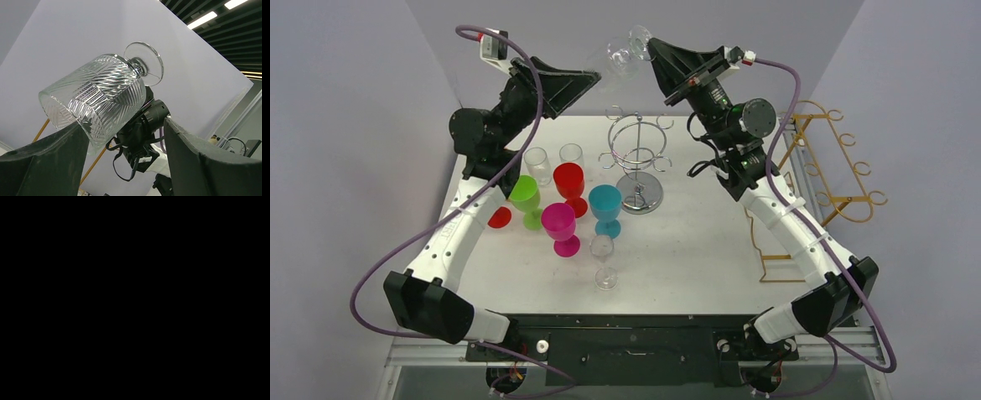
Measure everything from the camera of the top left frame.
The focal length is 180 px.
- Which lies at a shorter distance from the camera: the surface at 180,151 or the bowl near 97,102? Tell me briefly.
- The surface at 180,151 is closer.
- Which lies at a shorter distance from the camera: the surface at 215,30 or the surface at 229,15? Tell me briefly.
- The surface at 229,15 is closer.
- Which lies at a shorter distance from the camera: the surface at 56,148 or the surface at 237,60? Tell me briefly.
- The surface at 56,148 is closer.
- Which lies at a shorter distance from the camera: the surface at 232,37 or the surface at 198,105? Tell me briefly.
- The surface at 198,105 is closer.
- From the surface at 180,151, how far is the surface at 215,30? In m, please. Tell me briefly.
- My estimate is 3.82 metres.
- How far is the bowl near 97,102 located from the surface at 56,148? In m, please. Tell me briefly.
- They're about 0.05 metres apart.
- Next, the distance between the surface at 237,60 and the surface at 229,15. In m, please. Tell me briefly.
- Roughly 1.52 metres.
